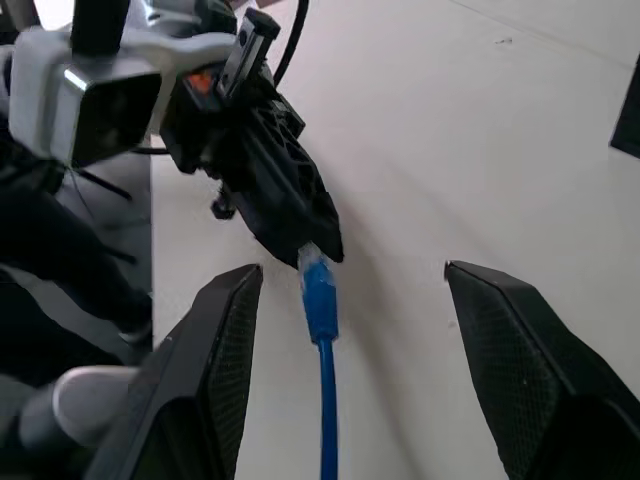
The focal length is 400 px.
Input: The spot at (65, 437) — depth? I need it in meters.
Output: Close to 0.342 m.
Input: Camera-to-spot at (162, 106) range? I need it in meters.
Output: Roughly 0.167 m.
Input: How far from the camera would you say the spot at (515, 427) is? I need it in meters.
Output: It's 0.068 m away.
Input: Depth of the spot at (589, 49) from the viewer? I need it in meters.
Output: It's roughly 0.318 m from the lens.
